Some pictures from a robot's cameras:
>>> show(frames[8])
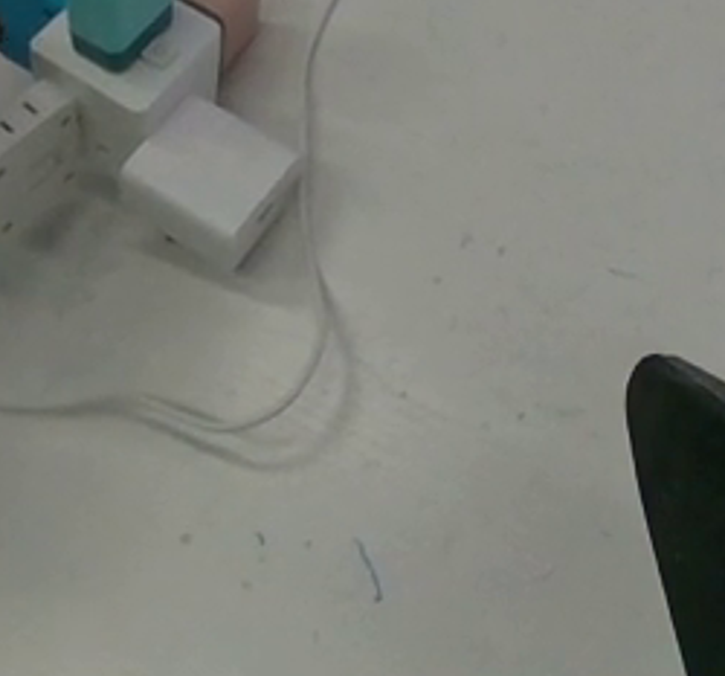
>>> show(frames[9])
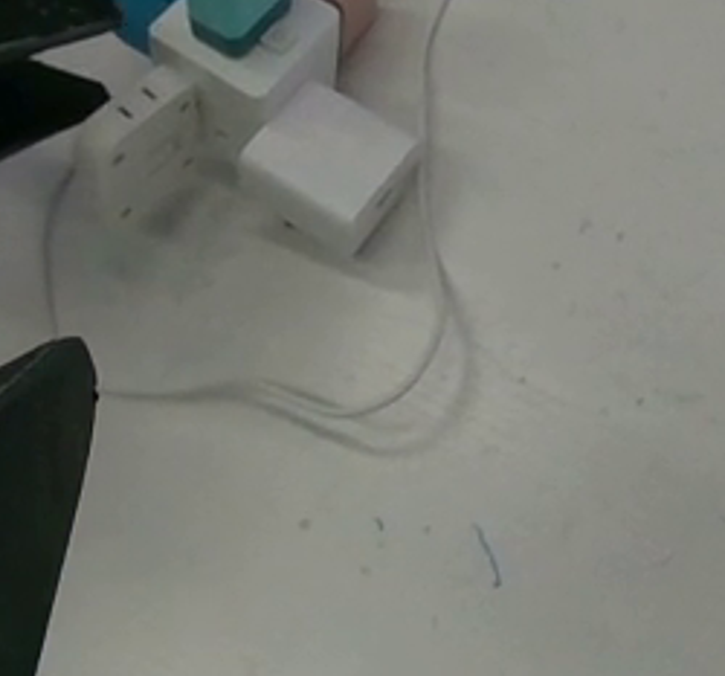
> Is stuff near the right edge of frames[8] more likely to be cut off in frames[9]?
yes
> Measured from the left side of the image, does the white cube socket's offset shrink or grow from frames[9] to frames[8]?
shrink
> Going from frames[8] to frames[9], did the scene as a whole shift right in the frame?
yes
